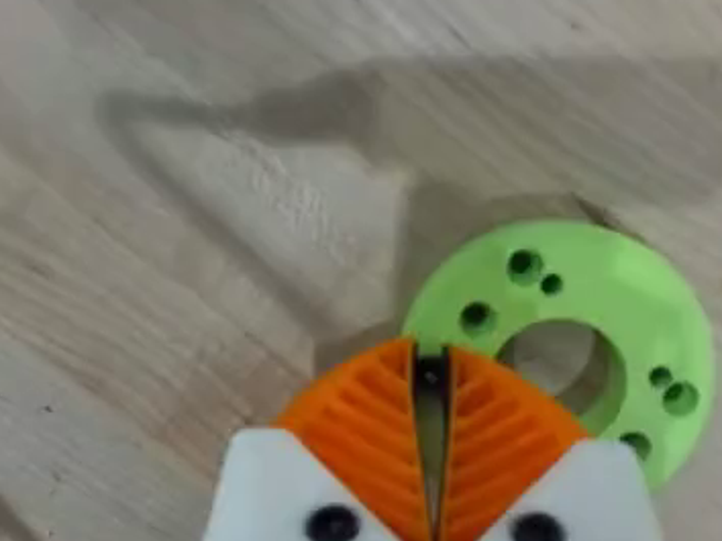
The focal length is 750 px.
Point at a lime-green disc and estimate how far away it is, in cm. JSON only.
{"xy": [541, 270], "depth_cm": 19.8}
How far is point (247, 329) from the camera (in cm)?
22.0
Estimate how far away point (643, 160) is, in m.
0.211
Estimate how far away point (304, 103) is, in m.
0.206
